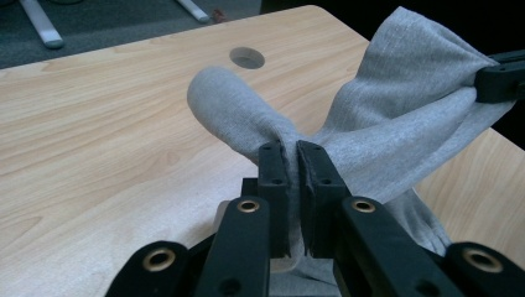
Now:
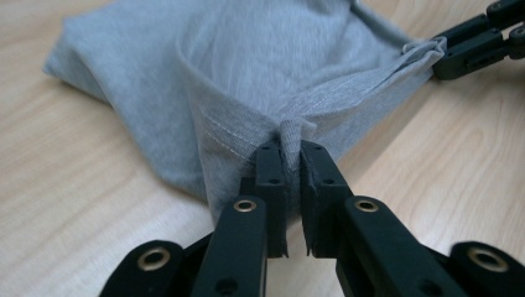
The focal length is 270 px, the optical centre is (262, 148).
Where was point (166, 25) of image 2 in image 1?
hidden
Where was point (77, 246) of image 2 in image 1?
out of view
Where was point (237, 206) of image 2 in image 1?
on the gripper
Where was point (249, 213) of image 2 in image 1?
on the gripper
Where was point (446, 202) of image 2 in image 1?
out of view
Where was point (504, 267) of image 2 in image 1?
on the gripper
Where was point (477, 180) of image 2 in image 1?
out of view
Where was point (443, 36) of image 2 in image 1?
moved
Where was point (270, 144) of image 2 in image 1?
moved
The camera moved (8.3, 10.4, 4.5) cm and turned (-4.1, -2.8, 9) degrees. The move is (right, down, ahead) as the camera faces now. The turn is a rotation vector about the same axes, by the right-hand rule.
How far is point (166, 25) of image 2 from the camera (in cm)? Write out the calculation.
Match in image 1: hidden, so can't triangulate
Estimated depth ≈ 16.2 cm
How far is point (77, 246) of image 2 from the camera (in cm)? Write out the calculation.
Match in image 1: out of view, so can't triangulate
Estimated depth ≈ 12.1 cm
